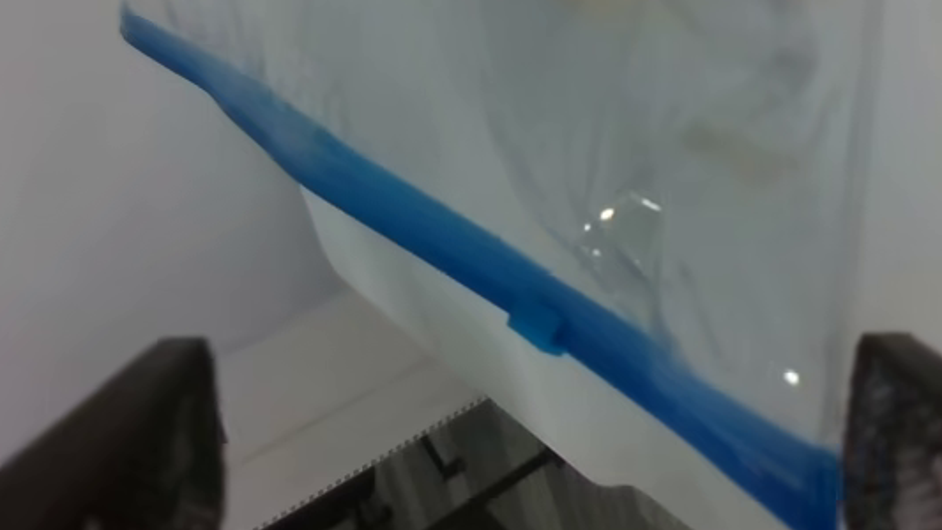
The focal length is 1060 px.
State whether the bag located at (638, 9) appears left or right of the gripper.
Right.

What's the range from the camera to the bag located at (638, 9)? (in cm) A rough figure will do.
31 cm.

